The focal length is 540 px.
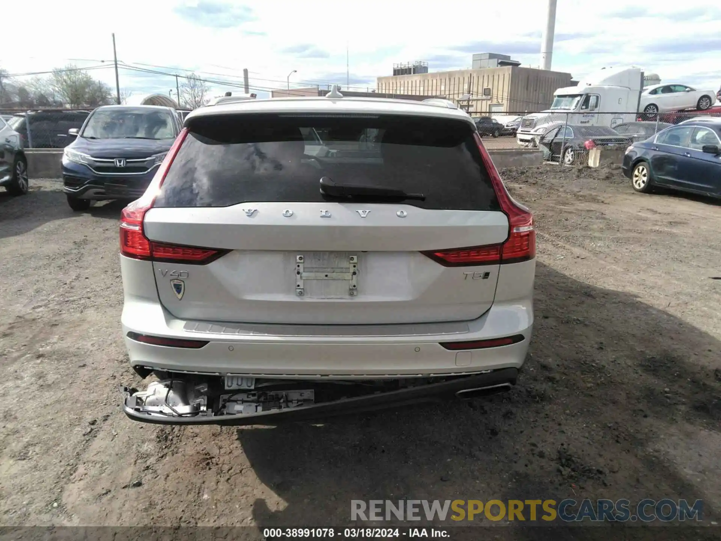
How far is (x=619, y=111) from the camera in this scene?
2619 cm

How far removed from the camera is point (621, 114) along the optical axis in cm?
2650

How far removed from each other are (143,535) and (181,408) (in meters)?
0.60

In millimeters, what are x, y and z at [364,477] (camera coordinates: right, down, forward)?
(20, 1133, 2934)

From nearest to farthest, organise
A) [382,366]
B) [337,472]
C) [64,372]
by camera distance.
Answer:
[382,366], [337,472], [64,372]

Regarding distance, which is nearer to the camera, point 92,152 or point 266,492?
point 266,492

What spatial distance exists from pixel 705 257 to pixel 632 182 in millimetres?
7283

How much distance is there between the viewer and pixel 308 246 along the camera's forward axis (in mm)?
2422

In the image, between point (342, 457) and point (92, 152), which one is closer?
point (342, 457)

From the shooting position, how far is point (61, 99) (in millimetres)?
53250

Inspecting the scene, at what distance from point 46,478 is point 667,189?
14412 millimetres

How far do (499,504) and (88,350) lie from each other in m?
3.40

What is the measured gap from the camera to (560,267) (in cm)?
685

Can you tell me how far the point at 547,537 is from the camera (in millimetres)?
2549

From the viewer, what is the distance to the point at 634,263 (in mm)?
7098

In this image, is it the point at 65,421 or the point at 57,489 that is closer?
the point at 57,489

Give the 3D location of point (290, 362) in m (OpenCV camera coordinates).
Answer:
(-0.32, 0.42, 2.48)

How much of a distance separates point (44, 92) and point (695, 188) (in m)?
58.9

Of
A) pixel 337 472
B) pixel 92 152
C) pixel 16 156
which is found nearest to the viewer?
pixel 337 472

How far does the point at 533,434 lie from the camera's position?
131 inches

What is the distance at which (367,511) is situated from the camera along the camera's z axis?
106 inches

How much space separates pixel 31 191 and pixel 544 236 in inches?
440

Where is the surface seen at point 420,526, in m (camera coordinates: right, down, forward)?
(0.30, 1.26, 2.63)
